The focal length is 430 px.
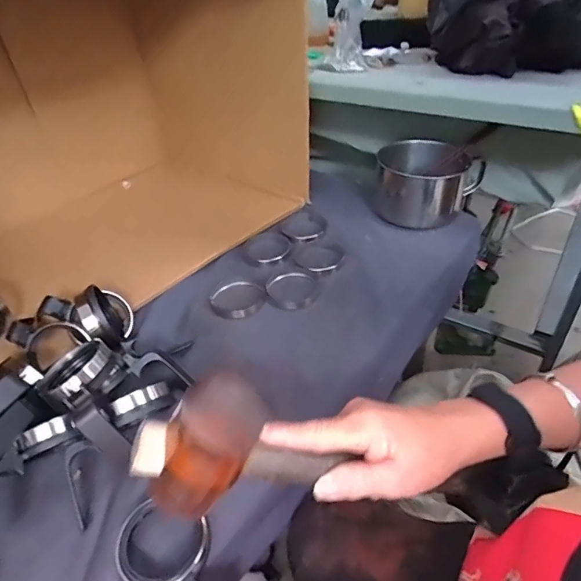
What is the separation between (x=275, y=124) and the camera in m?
0.717

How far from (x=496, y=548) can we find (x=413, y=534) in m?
0.125

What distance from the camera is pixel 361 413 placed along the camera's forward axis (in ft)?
0.973

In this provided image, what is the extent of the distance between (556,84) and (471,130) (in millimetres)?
132

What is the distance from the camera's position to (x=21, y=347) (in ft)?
1.541

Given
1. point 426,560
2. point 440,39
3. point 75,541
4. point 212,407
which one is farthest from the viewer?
point 440,39

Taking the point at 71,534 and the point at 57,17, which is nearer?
the point at 71,534

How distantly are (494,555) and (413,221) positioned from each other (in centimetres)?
50.9

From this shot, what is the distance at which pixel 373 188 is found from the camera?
711 mm

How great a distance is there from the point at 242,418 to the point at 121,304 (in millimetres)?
297

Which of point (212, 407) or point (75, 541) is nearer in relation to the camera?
point (212, 407)

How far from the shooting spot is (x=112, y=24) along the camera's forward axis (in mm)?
701

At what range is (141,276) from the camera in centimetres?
76.8

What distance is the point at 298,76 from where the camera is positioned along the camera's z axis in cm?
62.3

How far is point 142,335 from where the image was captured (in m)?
0.530

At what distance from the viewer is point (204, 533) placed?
36.2 centimetres

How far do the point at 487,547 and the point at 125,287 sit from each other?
64.8 centimetres

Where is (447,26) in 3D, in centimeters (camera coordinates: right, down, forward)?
(21.2, -35.6, 58.6)

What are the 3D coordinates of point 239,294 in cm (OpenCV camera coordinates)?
(-6.8, 0.6, 58.0)

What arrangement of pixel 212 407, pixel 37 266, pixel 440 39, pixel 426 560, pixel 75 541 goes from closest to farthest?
pixel 212 407, pixel 75 541, pixel 426 560, pixel 440 39, pixel 37 266

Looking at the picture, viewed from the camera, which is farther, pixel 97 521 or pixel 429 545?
pixel 429 545

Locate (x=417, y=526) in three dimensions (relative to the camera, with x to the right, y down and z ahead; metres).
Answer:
(0.123, 0.228, 0.421)

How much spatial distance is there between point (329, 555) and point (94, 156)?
743mm
